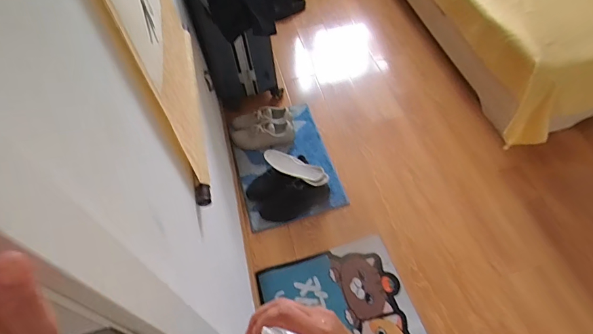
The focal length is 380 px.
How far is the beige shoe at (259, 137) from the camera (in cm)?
175.0
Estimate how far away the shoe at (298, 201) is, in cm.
152.4
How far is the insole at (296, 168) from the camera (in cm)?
152.8
